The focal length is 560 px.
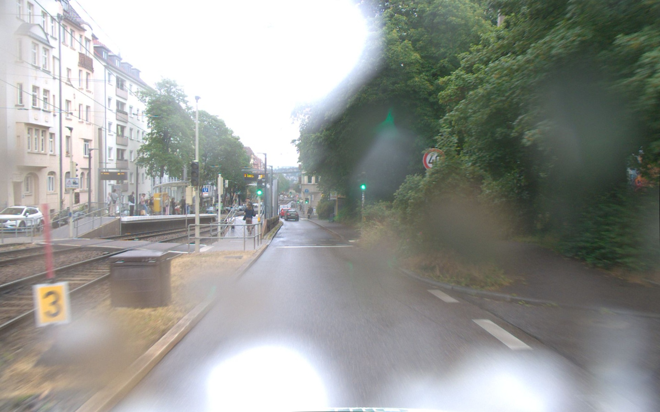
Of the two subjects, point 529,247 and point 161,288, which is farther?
point 529,247

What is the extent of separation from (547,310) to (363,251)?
40.7 ft

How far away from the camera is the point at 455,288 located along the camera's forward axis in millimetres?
10393

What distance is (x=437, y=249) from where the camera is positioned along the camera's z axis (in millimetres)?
12358

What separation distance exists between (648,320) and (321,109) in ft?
84.1

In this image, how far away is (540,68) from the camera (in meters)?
8.57

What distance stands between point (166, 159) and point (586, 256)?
63.3 meters

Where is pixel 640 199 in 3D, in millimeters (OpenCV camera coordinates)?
(5412, -52, 9835)

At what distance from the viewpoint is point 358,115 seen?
1143 inches

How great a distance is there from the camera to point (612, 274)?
1015 cm

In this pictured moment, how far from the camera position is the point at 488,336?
6714mm

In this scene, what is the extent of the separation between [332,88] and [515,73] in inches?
841

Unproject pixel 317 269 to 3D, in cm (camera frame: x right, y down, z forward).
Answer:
(-46, 167, 1448)

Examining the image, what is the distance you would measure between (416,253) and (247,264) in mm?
4978

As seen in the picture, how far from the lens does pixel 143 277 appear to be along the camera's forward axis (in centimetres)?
832

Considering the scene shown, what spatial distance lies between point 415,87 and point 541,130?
21.0 meters

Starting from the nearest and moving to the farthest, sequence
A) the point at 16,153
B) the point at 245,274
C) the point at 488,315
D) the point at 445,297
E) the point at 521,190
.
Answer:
the point at 488,315
the point at 445,297
the point at 245,274
the point at 521,190
the point at 16,153

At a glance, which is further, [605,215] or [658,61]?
[605,215]

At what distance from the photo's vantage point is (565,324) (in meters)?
7.25

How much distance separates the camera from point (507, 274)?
10.6 metres

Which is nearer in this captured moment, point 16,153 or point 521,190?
point 521,190

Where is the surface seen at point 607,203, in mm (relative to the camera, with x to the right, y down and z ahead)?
(5731, 14, 11700)

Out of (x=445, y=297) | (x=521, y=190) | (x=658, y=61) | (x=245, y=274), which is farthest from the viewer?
(x=521, y=190)
